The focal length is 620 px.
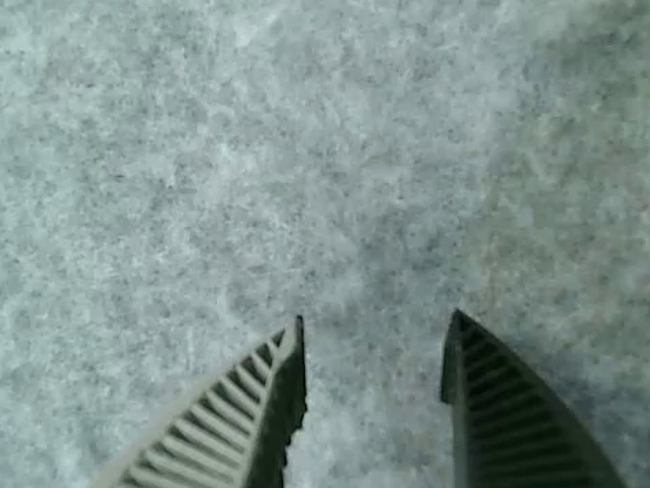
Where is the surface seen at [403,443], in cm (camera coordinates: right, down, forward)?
(1.7, 4.4, 13.4)

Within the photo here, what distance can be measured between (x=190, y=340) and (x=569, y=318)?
84 mm

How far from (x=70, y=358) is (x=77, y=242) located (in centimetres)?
2.8

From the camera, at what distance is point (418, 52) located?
0.431 feet

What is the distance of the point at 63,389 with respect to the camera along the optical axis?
0.500 ft

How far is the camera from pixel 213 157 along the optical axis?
14.2 centimetres

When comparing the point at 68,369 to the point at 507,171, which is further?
the point at 68,369

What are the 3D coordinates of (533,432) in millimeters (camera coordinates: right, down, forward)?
(32, 29, 94)

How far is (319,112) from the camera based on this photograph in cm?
13.7

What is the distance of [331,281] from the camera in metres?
0.137

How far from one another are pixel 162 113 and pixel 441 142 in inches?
2.47

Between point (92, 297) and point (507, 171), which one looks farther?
point (92, 297)

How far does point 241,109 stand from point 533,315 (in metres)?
0.078

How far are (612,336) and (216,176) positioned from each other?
0.303 ft

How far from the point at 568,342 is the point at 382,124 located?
0.061 meters

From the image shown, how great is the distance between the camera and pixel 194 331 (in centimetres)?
14.5

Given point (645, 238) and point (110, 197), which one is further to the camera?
point (110, 197)

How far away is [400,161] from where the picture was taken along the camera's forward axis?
13.3 cm

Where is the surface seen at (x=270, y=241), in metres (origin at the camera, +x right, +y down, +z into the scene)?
(-0.012, -0.001, 0.140)

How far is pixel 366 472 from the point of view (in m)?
0.135

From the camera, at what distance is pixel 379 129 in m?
0.134
